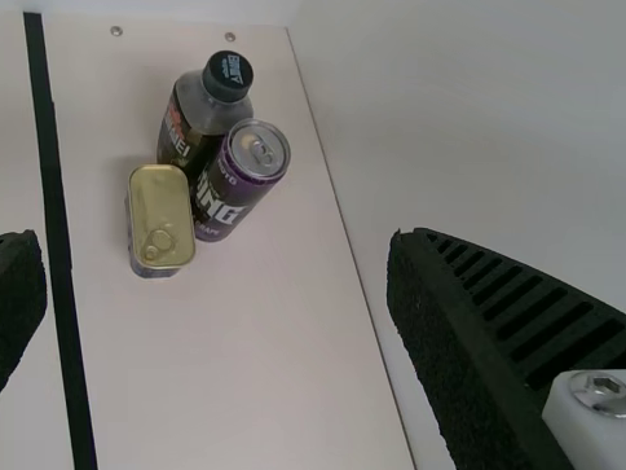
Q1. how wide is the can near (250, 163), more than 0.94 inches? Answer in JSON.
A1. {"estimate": true}

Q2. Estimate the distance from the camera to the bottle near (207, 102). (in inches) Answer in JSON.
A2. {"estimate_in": 16.6}

